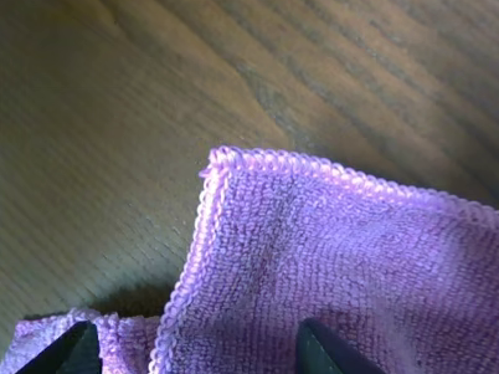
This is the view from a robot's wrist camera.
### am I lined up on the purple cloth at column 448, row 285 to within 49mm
no

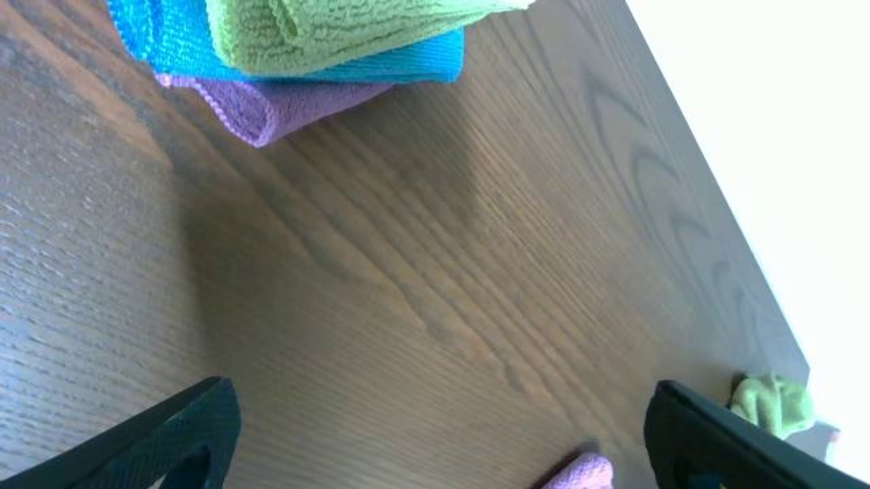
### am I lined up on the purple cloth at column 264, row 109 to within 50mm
no

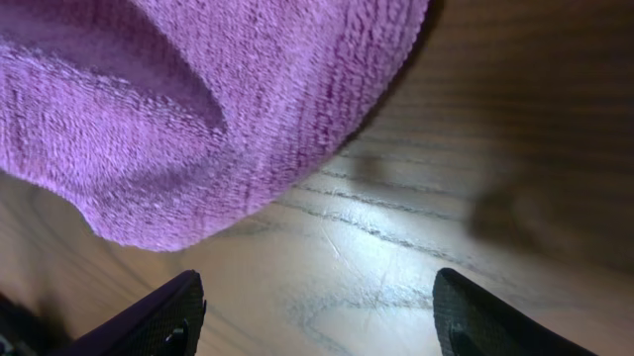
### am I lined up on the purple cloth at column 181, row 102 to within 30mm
no

